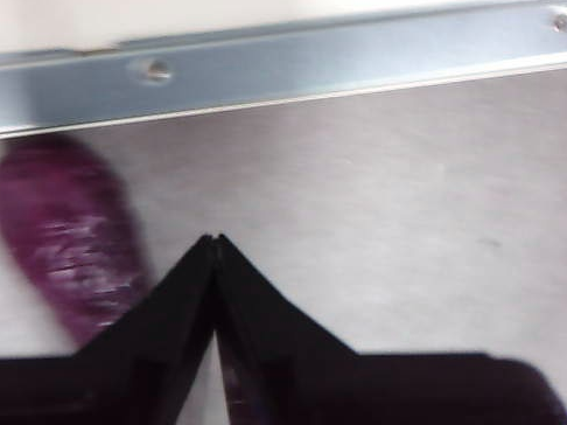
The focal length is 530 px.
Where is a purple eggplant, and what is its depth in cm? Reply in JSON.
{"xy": [68, 231], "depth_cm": 17.7}
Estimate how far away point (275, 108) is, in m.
0.21
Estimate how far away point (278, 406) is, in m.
0.06
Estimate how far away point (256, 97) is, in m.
0.16
